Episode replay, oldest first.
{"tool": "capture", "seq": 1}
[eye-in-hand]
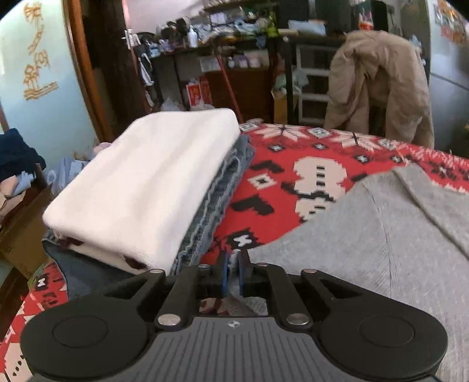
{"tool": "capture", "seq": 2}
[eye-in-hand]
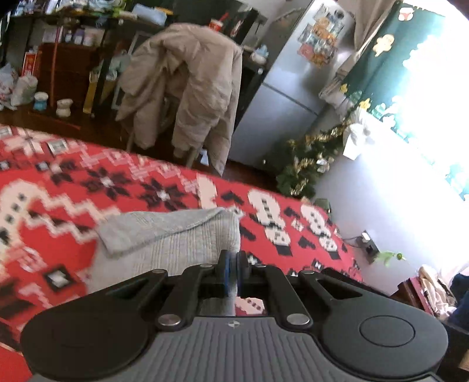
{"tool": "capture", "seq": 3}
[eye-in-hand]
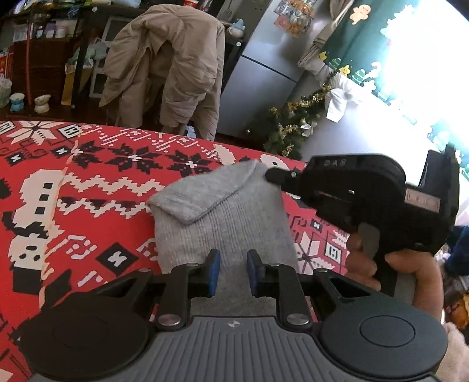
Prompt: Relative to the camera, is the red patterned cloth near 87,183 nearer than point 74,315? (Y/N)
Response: N.

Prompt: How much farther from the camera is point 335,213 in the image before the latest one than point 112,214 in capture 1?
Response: 110.7 centimetres.

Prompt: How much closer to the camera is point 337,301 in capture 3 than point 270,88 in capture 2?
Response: 119.3 centimetres.

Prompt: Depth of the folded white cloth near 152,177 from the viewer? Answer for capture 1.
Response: 16.1 centimetres.

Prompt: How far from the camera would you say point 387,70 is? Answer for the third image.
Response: 74.9 centimetres.

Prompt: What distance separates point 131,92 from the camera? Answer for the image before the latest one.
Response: 77.4 centimetres.

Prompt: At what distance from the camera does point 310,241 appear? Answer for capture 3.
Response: 29.8 centimetres.

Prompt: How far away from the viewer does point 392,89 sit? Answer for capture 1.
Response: 64.1 centimetres.

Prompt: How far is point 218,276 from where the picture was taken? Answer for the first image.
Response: 10.1 centimetres.

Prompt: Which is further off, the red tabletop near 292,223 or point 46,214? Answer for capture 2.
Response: The red tabletop near 292,223.

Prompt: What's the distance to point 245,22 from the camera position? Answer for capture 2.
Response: 130.9 centimetres.

